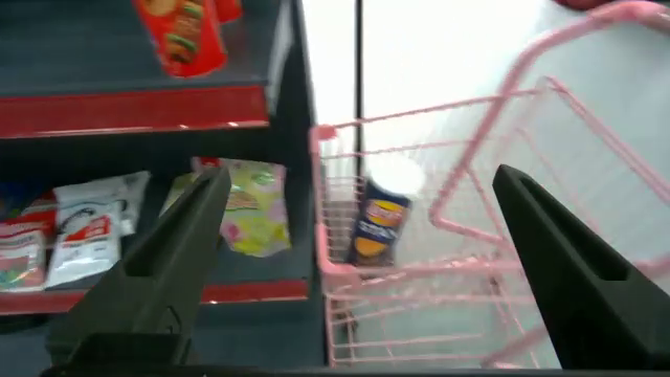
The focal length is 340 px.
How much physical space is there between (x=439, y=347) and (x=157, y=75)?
1045 millimetres

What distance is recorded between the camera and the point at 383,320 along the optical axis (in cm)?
108.5

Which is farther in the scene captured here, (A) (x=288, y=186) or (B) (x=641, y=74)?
(B) (x=641, y=74)

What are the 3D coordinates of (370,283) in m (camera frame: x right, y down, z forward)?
(0.048, 0.119, 0.445)

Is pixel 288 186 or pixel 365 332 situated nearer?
pixel 288 186

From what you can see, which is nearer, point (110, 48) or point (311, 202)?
point (110, 48)

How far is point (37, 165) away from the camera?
810mm

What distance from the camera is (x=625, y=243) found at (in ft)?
4.454

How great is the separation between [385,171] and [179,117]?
0.772 feet

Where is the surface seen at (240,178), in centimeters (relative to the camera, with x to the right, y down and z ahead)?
(-16.0, -2.2, 59.4)

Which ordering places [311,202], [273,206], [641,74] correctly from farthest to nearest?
1. [641,74]
2. [311,202]
3. [273,206]

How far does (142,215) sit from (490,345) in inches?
41.01

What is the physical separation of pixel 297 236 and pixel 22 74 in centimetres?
48.6

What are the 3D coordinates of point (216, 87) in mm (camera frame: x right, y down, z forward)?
(-118, -105, 345)

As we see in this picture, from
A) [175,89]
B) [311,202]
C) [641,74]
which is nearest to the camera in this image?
[175,89]

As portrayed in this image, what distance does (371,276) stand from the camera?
0.514 metres

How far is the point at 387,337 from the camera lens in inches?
41.64

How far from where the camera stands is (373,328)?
3.530 feet

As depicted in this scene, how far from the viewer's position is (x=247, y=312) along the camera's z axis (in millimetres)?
1012

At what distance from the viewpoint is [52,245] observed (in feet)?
2.293

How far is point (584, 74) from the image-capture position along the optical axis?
218.8cm

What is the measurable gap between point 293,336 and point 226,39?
2.671 ft

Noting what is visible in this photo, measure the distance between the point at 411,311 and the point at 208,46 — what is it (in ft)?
3.322
